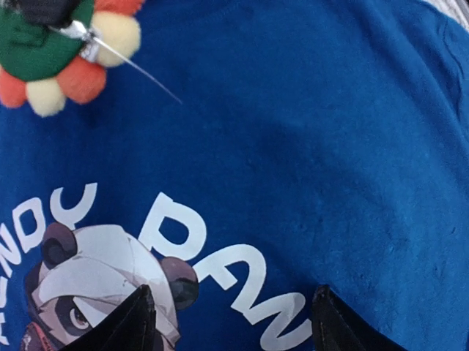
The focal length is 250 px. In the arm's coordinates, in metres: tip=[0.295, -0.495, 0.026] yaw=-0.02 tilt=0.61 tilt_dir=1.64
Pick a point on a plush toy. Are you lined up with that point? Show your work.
Plush toy: at (47, 67)
Where the gripper would land if lowered vertically: (233, 299)
Offset right in the image: about -0.053 m
Offset up in the image: about 0.075 m
Image right, in the arm's axes = (cos(yaw), sin(yaw)) = (cos(-0.02), sin(-0.02)) = (1.000, -0.020)
Image up, in the arm's axes = (-sin(yaw), cos(yaw)) = (0.020, 1.000)
Move = offset right * image right + offset up * image up = -0.053 * (1.000, -0.020) + 0.075 * (0.020, 1.000) = (-0.051, 0.076) m
New position = tip + move = (0.295, -0.495) + (-0.051, 0.076) = (0.244, -0.419) m
Length of the move = sqrt((-0.051)^2 + 0.076^2) = 0.092 m
Lined up (within 0.02 m)? 0.092 >= 0.02, so no
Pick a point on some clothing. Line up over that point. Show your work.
Clothing: at (306, 167)
Where the gripper would land if lowered vertically: (233, 299)
Offset right in the image: about 0.030 m
Offset up in the image: about 0.055 m
Image right, in the arm's axes = (cos(yaw), sin(yaw)) = (cos(-0.02), sin(-0.02)) = (1.000, -0.020)
Image up, in the arm's axes = (-sin(yaw), cos(yaw)) = (0.020, 1.000)
Move = offset right * image right + offset up * image up = 0.030 * (1.000, -0.020) + 0.055 * (0.020, 1.000) = (0.031, 0.054) m
New position = tip + move = (0.295, -0.495) + (0.031, 0.054) = (0.326, -0.441) m
Length of the move = sqrt(0.031^2 + 0.054^2) = 0.062 m
Lined up before the move (within 0.02 m)? 0.062 >= 0.02, so no
